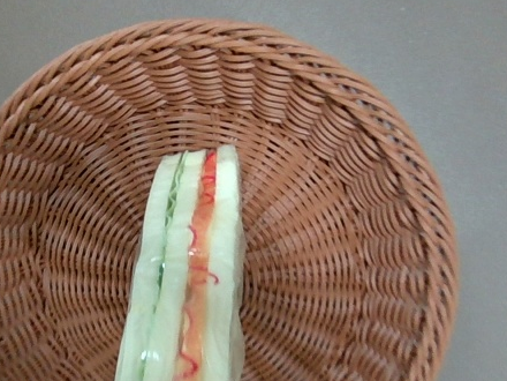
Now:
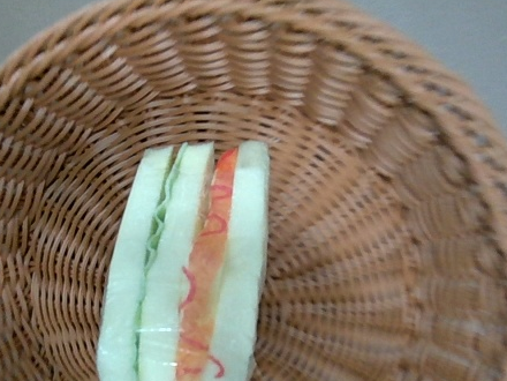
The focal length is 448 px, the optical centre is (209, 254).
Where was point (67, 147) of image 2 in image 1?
[65, 160]
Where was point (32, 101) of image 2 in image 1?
[35, 124]
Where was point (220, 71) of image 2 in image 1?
[184, 87]
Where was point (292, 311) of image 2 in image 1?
[261, 277]
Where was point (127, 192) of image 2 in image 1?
[117, 192]
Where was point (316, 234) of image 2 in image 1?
[275, 213]
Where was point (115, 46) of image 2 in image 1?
[99, 76]
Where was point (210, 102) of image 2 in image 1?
[179, 113]
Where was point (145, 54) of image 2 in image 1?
[123, 80]
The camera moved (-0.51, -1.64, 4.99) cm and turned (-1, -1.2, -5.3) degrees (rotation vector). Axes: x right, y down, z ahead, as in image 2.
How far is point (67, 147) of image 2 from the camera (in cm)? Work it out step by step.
In image 1: (65, 160)
Lens distortion: small
Without the rotation = (65, 160) rotated by (1, 1.2, 5.3) degrees = (84, 140)
Shift in x = 84 - 67 = 17 px
Pixels from centre = 84 - 209 = -125 px
Depth = (focal length · move right - pixels from centre · move ahead) / shift = (448 · (-0.51) - (-125) · 4.99) / 17 = (-228.48 - (-623.75)) / 17 = 395.27 / 17 = 23.3 cm
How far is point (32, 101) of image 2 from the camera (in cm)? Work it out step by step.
In image 1: (35, 124)
Lens distortion: small
Without the rotation = (35, 124) rotated by (1, 1.2, 5.3) degrees = (58, 101)
Shift in x = 58 - 32 = 26 px
Pixels from centre = 58 - 209 = -151 px
Depth = (focal length · move right - pixels from centre · move ahead) / shift = (448 · (-0.51) - (-151) · 4.99) / 26 = (-228.48 - (-753.49)) / 26 = 525.01 / 26 = 20.2 cm
